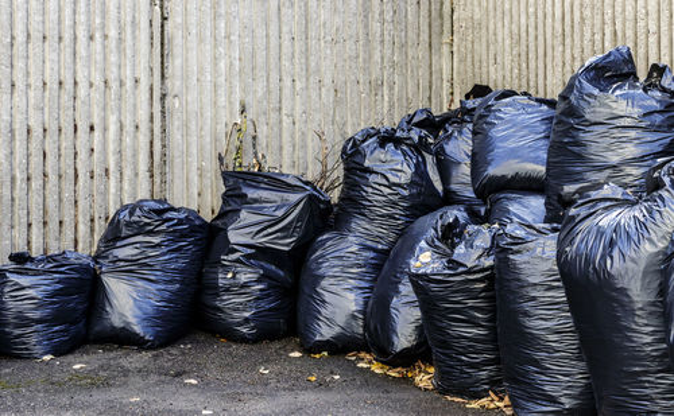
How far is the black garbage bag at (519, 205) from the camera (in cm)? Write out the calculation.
Edges: (487, 207), (545, 206)
True size ~ 25.9 cm
Apparent size = sqrt((545 - 487)**2 + (207 - 206)**2) = 58 px
Focal length ~ 730 px
Distance from the camera = focal length * true size / apparent size = 730 * 25.9 / 58 = 326.0 cm
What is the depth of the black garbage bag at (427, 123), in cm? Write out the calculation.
Edges: (397, 127), (457, 111)
True size ~ 38.5 cm
Apparent size = sqrt((457 - 397)**2 + (127 - 111)**2) = 62 px
Distance from the camera = focal length * true size / apparent size = 730 * 38.5 / 62 = 453.3 cm
